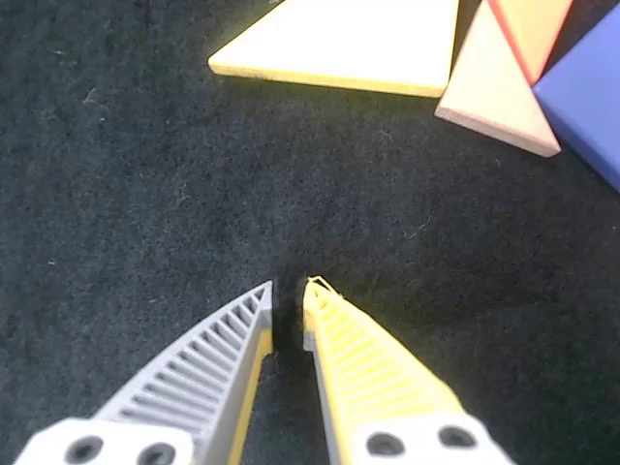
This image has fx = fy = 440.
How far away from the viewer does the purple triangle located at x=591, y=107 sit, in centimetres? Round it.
Roughly 12 cm from the viewpoint.
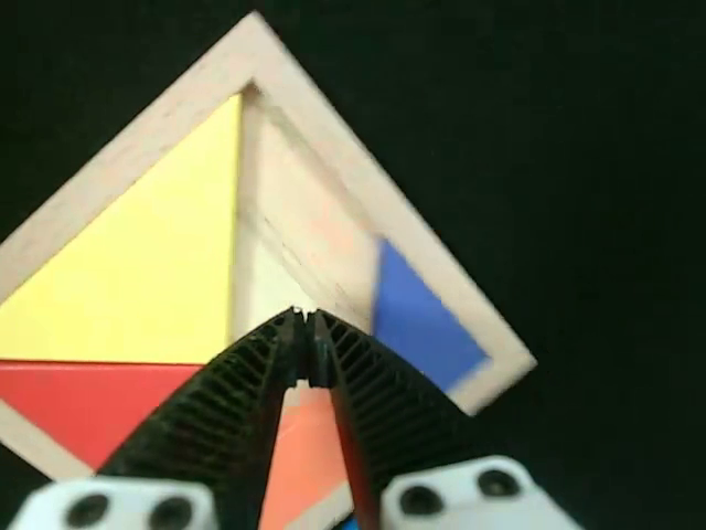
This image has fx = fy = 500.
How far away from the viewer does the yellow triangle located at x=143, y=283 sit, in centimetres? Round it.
Roughly 13 cm from the viewpoint.
